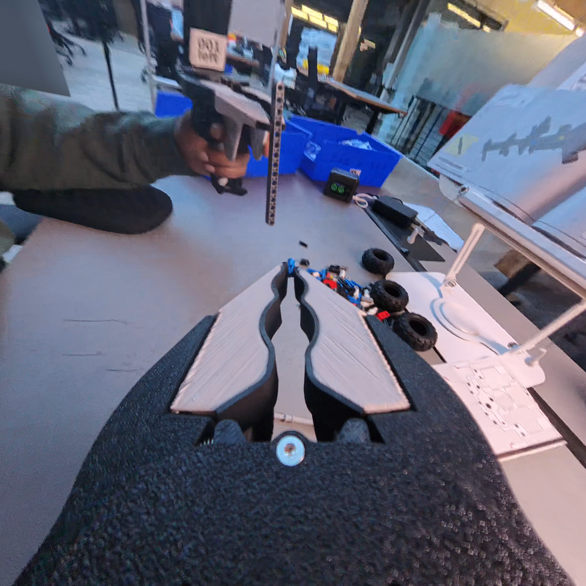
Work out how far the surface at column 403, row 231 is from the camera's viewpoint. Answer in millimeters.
595 mm
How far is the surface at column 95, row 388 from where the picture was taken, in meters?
0.20 m
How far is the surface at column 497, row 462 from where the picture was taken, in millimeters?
54 mm
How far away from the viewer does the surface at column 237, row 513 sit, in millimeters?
43 mm
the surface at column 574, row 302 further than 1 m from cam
Yes
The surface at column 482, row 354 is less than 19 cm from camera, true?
No
